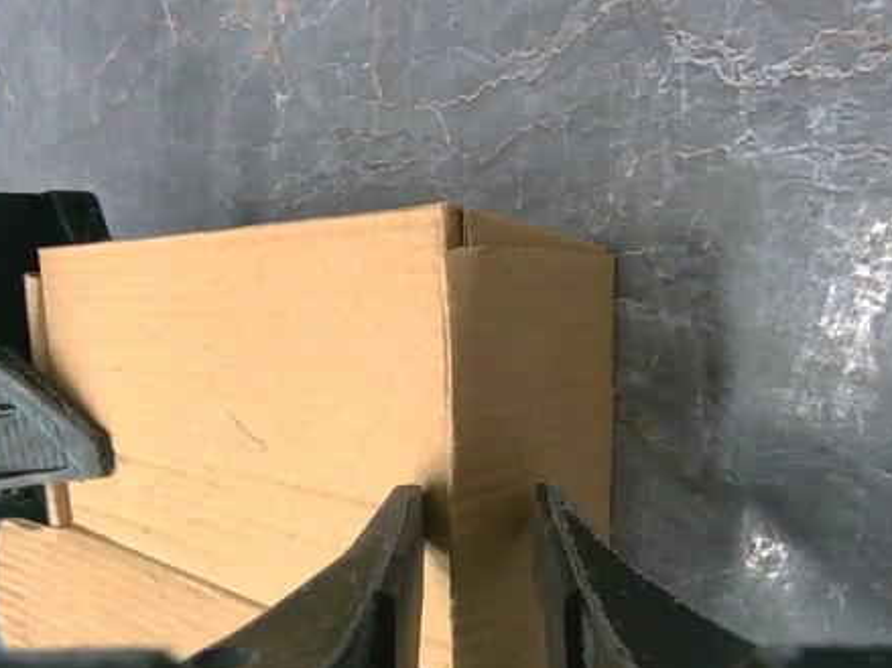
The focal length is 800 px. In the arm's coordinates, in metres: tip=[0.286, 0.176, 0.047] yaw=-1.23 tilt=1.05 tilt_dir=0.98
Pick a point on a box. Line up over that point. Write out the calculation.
Box: at (277, 372)
Where the gripper would land: (480, 502)
Offset right in the image ≈ -0.050 m
Offset up in the image ≈ 0.023 m
Image right, in the arm's axes = (cos(yaw), sin(yaw)) = (cos(-1.23), sin(-1.23)) = (0.334, -0.942)
Image up, in the arm's axes = (-sin(yaw), cos(yaw)) = (0.942, 0.334)
Move = offset right · image right + offset up · image up = -0.050 · (0.334, -0.942) + 0.023 · (0.942, 0.334) = (0.005, 0.055) m
Goal = tip + move = (0.286, 0.176) + (0.005, 0.055) = (0.291, 0.231) m
Length of the move = √(0.005² + 0.055²) = 0.055 m
Lined up before the move (within 0.02 m)? 0.055 ≥ 0.02, so no
